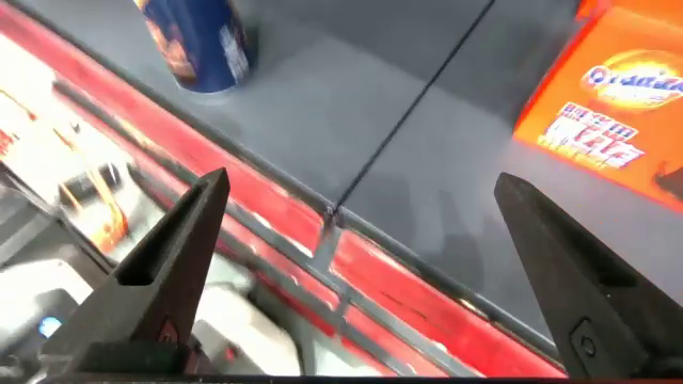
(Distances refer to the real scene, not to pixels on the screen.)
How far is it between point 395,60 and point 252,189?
0.497 ft

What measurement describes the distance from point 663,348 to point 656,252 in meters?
0.195

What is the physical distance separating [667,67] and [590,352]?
0.509ft

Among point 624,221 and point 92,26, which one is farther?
point 92,26

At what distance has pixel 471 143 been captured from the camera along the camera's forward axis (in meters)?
0.244

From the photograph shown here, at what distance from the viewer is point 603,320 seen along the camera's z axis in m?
0.073

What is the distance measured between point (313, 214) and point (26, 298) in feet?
0.999

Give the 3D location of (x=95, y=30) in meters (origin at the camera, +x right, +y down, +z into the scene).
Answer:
(-0.220, -0.144, 0.313)

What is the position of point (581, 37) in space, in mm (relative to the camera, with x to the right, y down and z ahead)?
(119, -76, 173)

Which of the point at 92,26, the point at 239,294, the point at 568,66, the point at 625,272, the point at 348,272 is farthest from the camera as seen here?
the point at 239,294

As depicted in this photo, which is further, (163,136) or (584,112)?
(163,136)

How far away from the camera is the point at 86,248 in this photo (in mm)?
357

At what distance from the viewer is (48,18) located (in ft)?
1.060

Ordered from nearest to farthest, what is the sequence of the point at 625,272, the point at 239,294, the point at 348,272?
1. the point at 625,272
2. the point at 348,272
3. the point at 239,294

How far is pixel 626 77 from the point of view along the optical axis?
0.172 m

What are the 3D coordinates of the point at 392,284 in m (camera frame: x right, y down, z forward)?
(0.032, 0.060, 0.221)

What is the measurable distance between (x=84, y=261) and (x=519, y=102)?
1.366 ft

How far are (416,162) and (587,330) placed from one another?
0.170 metres

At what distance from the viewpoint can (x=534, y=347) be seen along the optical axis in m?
0.189

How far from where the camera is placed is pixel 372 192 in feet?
0.763

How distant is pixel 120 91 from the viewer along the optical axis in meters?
0.285

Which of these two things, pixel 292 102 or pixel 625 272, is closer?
pixel 625 272

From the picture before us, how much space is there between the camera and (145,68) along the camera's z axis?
0.288 m
